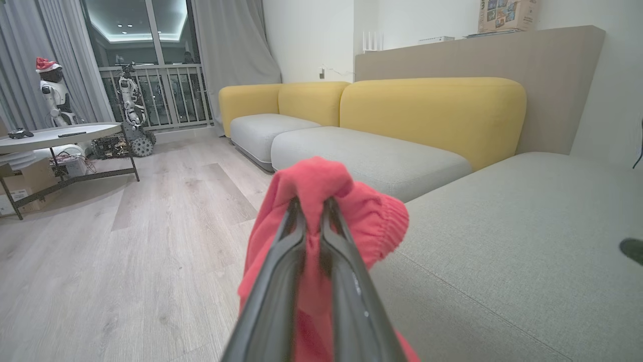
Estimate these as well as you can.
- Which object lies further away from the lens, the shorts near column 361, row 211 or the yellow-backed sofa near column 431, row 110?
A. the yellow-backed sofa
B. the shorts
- A
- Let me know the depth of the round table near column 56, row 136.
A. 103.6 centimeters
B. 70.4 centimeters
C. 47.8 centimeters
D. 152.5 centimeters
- D
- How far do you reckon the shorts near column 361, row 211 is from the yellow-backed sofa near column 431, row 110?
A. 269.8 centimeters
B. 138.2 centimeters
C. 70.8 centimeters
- B
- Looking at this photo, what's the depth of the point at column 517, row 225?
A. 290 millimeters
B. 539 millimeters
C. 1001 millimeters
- B
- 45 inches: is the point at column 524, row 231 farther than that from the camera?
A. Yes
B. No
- B
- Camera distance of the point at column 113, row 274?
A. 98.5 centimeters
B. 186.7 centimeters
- A
